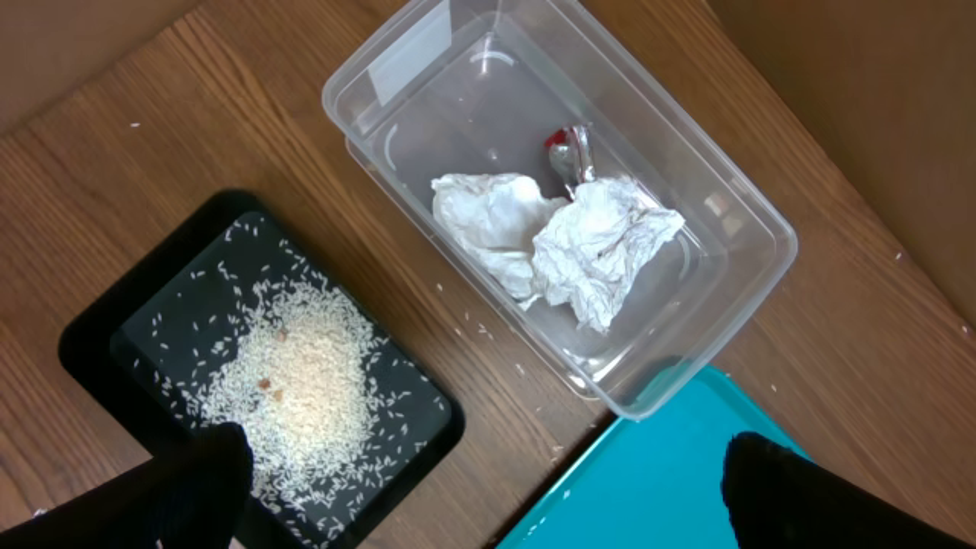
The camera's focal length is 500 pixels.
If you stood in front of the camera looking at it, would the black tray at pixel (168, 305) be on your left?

No.

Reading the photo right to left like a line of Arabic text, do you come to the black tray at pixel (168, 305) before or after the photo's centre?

After.

